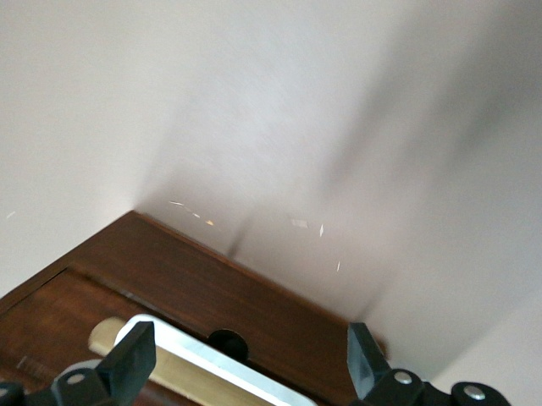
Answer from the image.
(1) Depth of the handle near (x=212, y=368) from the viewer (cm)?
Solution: 23.4 centimeters.
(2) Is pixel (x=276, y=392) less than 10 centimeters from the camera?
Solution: No.
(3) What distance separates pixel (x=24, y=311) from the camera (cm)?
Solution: 23.8 centimeters.
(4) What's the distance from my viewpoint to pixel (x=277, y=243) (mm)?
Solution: 367 millimeters.
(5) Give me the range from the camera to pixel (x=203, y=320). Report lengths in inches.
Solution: 11.7 inches.
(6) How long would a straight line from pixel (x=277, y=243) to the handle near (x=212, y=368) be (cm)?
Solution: 16.0 centimeters.
